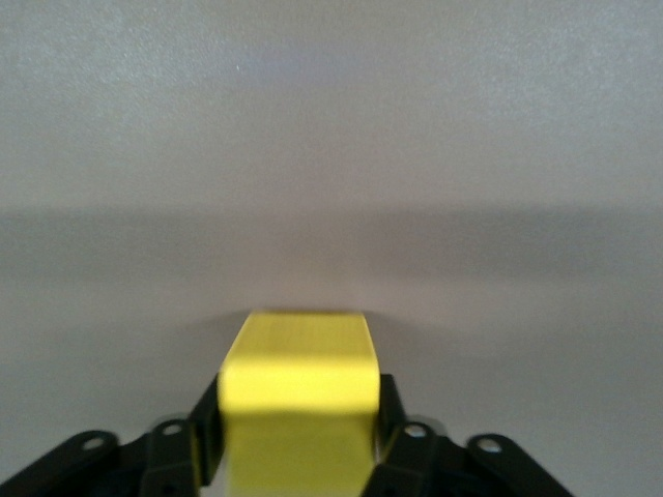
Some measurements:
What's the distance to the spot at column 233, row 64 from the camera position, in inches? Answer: 6.0
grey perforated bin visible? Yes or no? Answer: no
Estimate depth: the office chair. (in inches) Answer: office chair not visible
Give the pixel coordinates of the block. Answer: column 298, row 398
